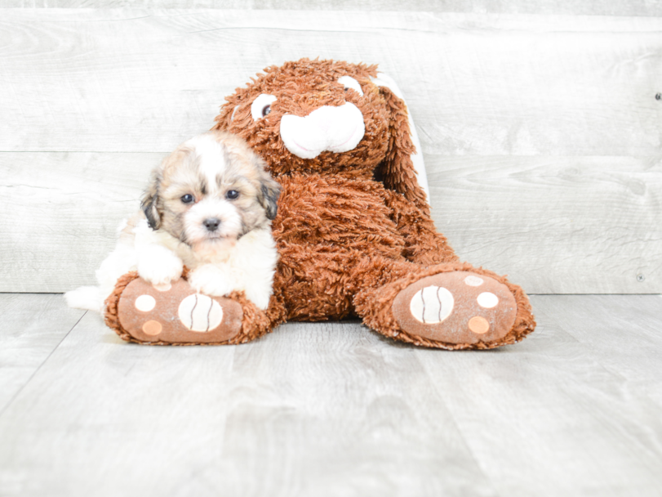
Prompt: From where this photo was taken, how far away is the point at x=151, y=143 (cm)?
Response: 96.2 cm.

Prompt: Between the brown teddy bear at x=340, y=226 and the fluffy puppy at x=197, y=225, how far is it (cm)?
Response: 17.0 cm.

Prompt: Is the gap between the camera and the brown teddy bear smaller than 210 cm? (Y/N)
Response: Y.

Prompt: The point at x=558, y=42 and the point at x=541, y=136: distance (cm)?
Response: 10.4 cm.

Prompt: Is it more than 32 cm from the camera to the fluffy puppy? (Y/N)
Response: Y.

